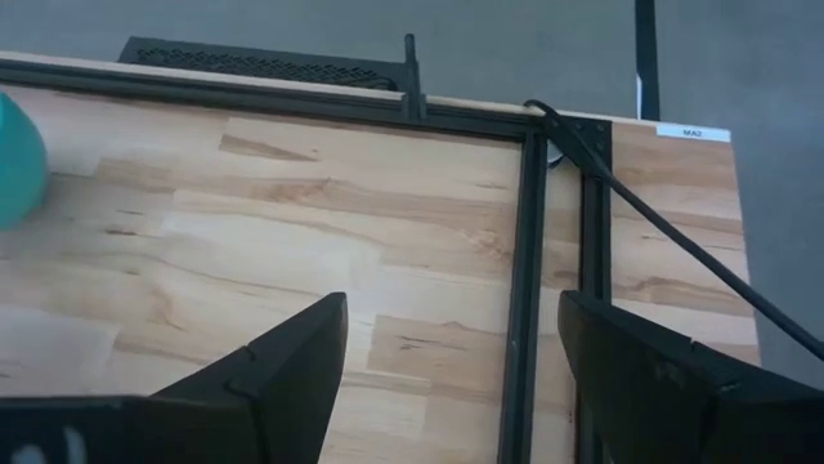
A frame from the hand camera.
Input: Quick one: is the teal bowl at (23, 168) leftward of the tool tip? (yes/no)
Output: yes
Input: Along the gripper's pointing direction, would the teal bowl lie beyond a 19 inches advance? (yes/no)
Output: no
